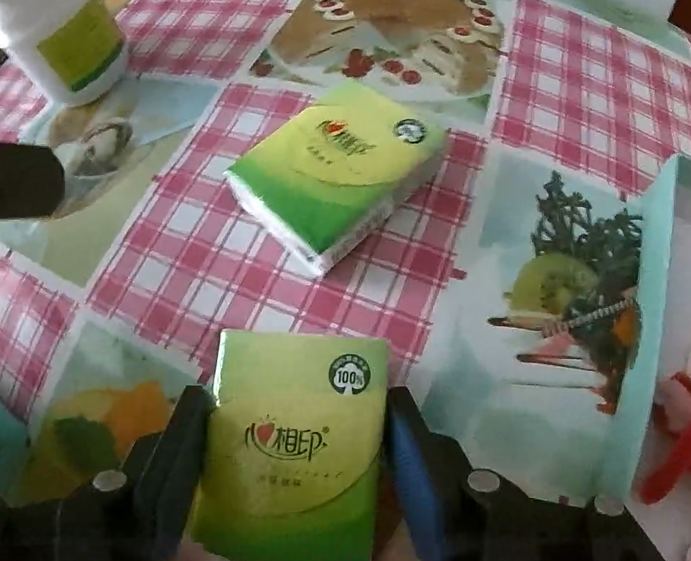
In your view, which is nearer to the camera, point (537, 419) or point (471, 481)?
point (471, 481)

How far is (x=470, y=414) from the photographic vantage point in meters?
0.127

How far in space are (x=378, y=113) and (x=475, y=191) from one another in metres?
0.046

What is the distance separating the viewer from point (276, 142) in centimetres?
14.5

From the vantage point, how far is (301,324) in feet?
0.466

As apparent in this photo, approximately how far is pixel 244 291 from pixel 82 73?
0.500 ft

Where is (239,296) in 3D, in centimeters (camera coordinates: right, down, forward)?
(-3.6, 0.5, 14.7)

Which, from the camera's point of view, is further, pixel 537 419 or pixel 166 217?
pixel 166 217

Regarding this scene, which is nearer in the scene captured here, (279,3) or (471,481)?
(471,481)

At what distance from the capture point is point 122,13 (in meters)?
0.233

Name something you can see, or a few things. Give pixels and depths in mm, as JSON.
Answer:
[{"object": "pale open box", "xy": [655, 291], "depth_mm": 114}, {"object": "green tissue pack", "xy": [294, 453], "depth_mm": 101}, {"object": "tabletop", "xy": [211, 234], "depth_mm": 158}]

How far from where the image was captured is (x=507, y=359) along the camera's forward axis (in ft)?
0.436

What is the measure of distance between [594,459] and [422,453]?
0.075 m

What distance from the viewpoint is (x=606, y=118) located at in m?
0.169

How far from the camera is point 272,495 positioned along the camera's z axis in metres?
0.098

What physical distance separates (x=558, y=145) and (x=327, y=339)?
13.0 cm

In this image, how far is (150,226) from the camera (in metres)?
0.162

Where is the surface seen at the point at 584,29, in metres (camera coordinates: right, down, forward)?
(0.139, -0.139, 0.192)
